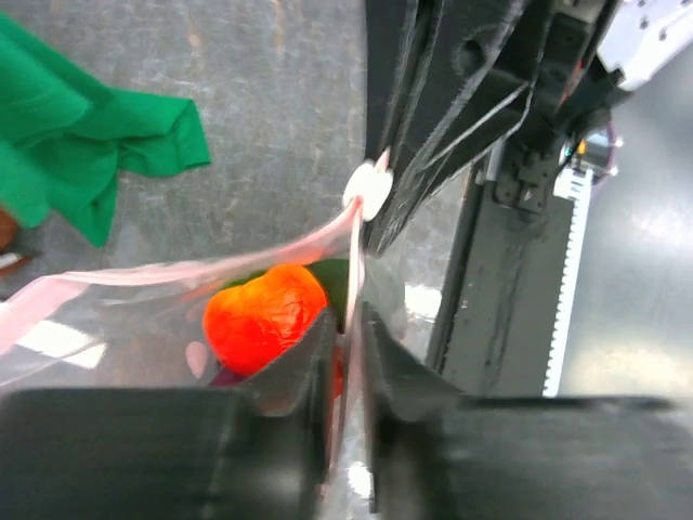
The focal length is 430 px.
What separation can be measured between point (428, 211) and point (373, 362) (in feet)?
1.36

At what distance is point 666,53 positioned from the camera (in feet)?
1.16

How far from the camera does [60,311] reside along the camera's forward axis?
42.5 cm

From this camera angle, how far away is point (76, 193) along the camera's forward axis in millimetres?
421

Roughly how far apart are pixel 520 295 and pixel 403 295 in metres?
0.14

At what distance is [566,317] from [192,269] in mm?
418

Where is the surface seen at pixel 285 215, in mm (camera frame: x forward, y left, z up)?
(476, 75, 52)

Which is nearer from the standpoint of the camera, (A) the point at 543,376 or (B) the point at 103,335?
(B) the point at 103,335

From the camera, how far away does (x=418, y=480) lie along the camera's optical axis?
0.161ft

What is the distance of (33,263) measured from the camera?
439 millimetres

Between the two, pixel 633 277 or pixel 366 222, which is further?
pixel 633 277

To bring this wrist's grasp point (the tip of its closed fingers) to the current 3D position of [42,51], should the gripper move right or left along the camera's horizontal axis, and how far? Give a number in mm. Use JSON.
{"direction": "left", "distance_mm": 220}

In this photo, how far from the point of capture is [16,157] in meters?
0.20

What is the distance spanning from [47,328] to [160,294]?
4.31 inches

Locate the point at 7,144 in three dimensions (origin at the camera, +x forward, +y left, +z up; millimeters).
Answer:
(211, 174, 59)

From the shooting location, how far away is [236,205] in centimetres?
47.3

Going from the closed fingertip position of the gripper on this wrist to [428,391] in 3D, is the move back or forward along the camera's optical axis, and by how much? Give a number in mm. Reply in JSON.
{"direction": "back", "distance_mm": 73}

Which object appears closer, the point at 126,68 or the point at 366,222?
the point at 366,222

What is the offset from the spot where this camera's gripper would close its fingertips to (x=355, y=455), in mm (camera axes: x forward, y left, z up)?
(278, -5, -178)

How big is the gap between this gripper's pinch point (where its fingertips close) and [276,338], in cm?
10.5

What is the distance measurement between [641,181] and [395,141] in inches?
20.91

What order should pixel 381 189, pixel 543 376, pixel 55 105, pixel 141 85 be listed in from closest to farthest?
pixel 381 189
pixel 55 105
pixel 543 376
pixel 141 85

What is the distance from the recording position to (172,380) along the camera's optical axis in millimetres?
426

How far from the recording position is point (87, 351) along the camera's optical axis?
418 millimetres

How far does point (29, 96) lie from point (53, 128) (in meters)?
0.02

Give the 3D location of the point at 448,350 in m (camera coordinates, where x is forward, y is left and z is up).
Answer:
(0.460, -0.104, -0.096)

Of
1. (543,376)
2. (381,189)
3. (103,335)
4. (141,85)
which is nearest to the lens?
(381,189)
